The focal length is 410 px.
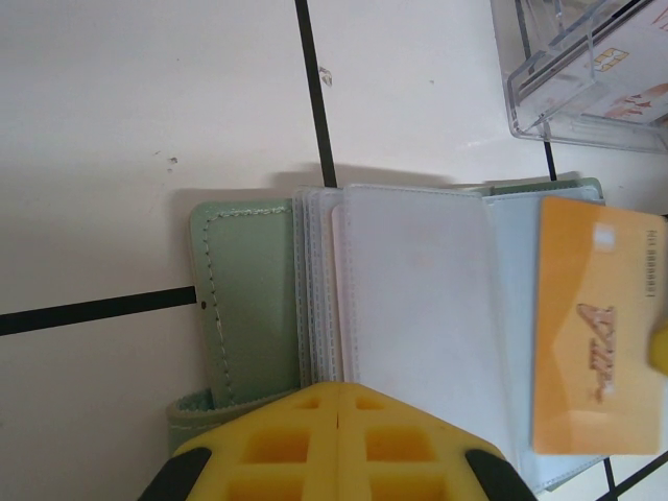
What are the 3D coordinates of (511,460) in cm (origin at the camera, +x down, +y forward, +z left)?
(6.1, 11.9, -5.3)

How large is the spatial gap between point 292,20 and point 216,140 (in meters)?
0.044

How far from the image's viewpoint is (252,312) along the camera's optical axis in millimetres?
97

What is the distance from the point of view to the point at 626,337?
0.143 metres

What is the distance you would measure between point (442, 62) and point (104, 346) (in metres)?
0.132

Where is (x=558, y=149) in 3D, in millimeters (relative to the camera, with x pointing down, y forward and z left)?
(-41, 164, -91)

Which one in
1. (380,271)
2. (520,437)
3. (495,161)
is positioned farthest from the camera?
(495,161)

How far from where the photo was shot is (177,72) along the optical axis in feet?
0.325

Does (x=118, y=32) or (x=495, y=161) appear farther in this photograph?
(x=495, y=161)

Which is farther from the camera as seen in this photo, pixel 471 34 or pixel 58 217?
pixel 471 34

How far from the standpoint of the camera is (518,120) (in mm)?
154

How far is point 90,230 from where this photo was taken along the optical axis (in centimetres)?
8.7

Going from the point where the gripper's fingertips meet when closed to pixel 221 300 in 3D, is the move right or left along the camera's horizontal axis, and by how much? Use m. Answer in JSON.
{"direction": "left", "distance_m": 0.027}

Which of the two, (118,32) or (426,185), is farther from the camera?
(426,185)

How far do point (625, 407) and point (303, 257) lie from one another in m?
0.126

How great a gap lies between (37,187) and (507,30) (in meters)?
0.165

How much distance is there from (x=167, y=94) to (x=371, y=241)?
0.060m

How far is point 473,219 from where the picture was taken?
0.395 feet

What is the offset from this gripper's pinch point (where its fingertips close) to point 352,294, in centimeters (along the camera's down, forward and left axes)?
(-2.4, 0.4, -0.3)

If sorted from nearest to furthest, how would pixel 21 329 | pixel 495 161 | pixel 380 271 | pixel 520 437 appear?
1. pixel 21 329
2. pixel 380 271
3. pixel 520 437
4. pixel 495 161

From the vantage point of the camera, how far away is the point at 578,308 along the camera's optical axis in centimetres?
13.7

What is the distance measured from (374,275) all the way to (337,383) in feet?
0.089

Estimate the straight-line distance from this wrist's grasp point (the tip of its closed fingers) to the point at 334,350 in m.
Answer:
0.012

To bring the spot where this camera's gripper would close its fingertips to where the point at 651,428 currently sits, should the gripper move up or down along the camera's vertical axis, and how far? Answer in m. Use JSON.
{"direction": "down", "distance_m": 0.028}

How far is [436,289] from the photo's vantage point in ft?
0.361

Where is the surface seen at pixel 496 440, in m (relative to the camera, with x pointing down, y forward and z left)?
(0.053, 0.115, -0.046)

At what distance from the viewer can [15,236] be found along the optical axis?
8.1cm
